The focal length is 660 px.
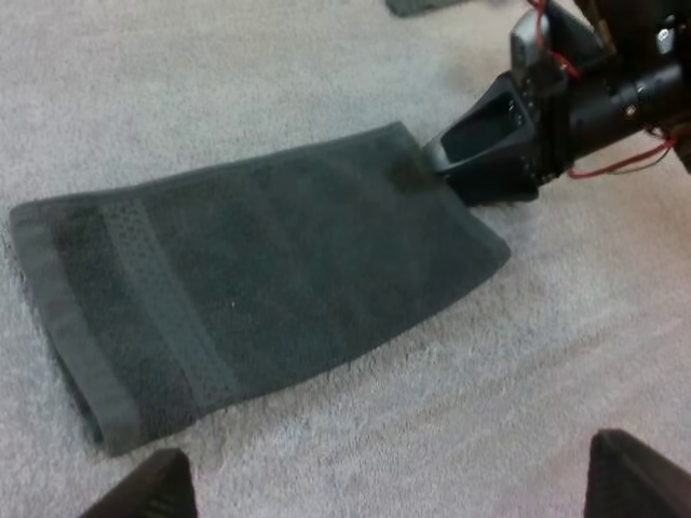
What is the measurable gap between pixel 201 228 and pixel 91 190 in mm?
63

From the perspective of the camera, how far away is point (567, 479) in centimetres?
45.1

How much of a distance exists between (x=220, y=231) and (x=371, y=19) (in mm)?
212

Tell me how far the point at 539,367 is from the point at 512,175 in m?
0.136

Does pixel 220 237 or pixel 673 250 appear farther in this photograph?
pixel 673 250

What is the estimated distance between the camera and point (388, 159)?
463 mm

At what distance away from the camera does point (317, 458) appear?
0.373 metres

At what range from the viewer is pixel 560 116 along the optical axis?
1.358 ft

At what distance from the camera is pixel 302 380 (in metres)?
0.382

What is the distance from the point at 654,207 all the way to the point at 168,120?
0.408 metres

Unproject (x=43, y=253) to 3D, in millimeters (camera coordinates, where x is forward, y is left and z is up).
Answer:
(347, 166, 9)

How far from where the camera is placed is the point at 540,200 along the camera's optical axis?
1.672 ft

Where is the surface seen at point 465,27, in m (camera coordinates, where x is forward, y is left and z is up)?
(0.539, -0.086, 0.198)

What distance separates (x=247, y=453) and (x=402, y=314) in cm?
13.2

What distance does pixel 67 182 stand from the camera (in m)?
0.369

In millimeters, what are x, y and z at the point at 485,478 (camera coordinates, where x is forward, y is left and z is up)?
(421, -80, -133)

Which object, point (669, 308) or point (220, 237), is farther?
point (669, 308)

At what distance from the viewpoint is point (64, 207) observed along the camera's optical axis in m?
0.364

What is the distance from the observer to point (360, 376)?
1.308 feet

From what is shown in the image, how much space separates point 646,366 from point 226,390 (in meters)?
0.334
